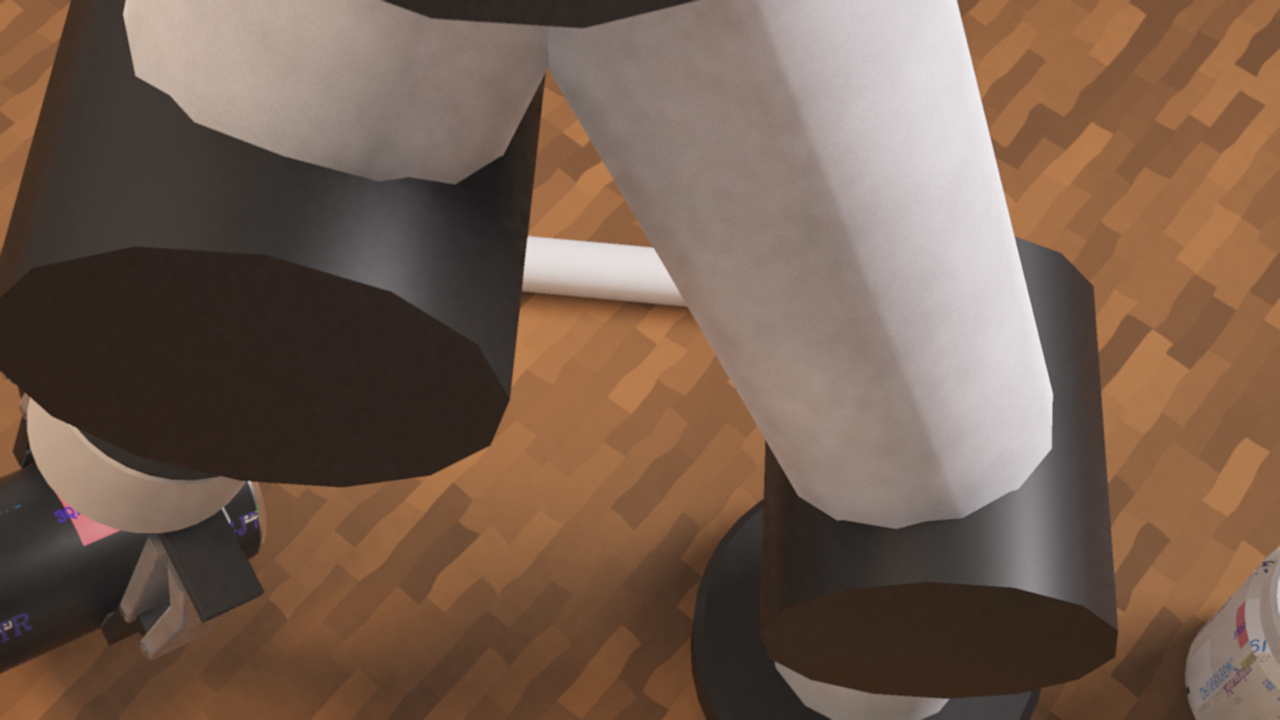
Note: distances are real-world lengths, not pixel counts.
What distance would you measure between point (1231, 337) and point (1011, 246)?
1.300 feet

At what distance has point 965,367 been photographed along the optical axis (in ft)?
1.37

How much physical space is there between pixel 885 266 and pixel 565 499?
38.9cm

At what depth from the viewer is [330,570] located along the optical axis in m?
0.72

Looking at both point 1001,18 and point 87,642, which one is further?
point 1001,18

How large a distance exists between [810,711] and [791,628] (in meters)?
0.16

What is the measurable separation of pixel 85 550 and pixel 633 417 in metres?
0.25

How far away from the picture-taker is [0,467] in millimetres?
743

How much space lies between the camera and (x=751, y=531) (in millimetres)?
696

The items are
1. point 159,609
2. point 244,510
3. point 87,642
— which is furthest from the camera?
point 87,642

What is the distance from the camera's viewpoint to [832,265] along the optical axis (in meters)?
0.36

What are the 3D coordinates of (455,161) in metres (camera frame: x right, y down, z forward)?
(-0.036, -0.038, 0.332)

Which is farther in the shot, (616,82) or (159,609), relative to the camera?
(159,609)

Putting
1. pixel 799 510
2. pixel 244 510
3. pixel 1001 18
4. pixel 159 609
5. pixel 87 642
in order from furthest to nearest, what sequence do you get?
pixel 1001 18 → pixel 87 642 → pixel 244 510 → pixel 159 609 → pixel 799 510

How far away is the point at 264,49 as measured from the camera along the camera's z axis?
11.78 inches

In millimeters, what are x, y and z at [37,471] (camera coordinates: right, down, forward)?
(-220, 41, 626)

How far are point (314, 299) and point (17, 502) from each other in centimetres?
33.6

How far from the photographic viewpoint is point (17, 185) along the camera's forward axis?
0.81 m

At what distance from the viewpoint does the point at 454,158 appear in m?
0.33

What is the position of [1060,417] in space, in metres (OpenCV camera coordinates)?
(0.123, 0.017, 0.503)

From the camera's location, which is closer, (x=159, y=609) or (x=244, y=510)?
(x=159, y=609)

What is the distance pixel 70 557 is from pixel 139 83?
0.32 metres

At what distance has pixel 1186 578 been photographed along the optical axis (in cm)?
72.6
